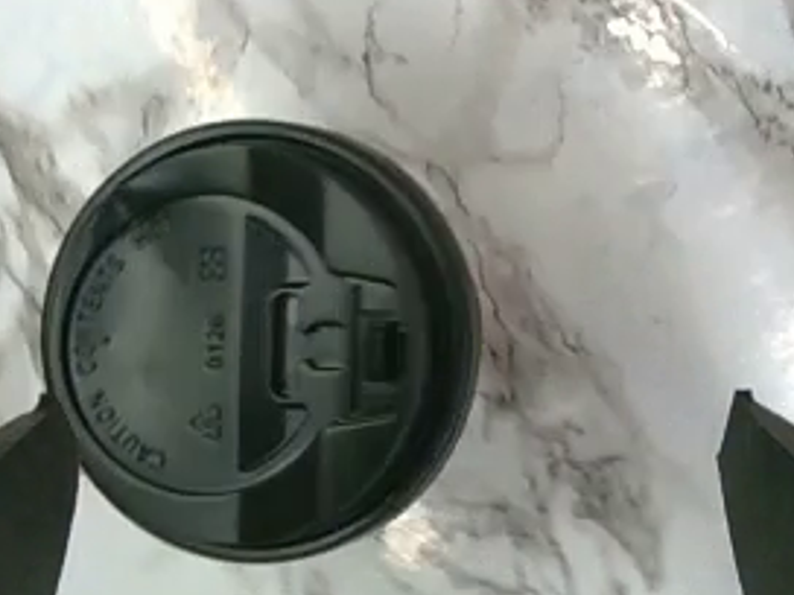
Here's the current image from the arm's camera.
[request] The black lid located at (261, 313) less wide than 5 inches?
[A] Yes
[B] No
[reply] [A]
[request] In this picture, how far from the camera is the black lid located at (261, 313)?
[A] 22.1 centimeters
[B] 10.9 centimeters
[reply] [A]
